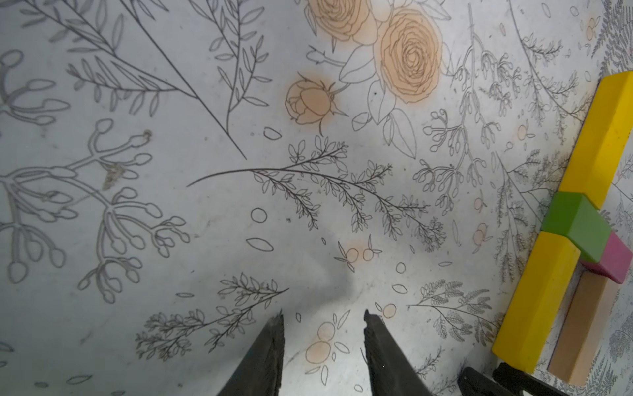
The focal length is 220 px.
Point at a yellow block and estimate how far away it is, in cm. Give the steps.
Position in the image: (522, 337)
Edges: (510, 365), (562, 236)
Apparent span = √((562 − 510)² + (365 − 236)²) = 139 px
Physical span ≈ 8.9 cm
Depth = focal length × physical span ÷ apparent span = 220 × 8.9 ÷ 139 = 14.1 cm
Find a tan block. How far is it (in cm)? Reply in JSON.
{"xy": [577, 329], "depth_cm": 19.0}
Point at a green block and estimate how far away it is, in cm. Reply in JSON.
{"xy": [574, 220], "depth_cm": 15.0}
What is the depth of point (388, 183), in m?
0.11
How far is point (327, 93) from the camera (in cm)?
9.3
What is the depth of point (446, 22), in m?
0.11
